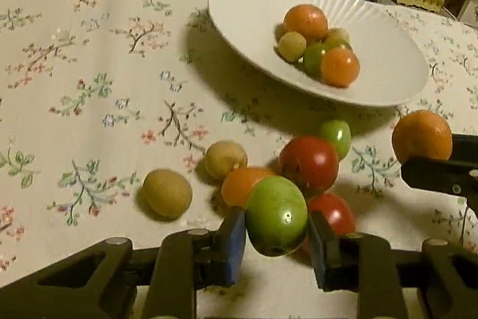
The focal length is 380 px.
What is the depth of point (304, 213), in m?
0.151
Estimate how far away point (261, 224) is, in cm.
14.6
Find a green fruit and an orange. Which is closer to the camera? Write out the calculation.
Green fruit: at (277, 205), depth: about 14.7 cm
Orange: at (422, 133), depth: about 19.9 cm
Depths: 14.7 < 19.9
Closer: green fruit
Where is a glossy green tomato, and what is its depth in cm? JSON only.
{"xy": [316, 51], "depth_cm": 31.4}
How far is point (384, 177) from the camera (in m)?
0.268
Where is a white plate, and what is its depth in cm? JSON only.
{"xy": [249, 3], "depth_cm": 34.5}
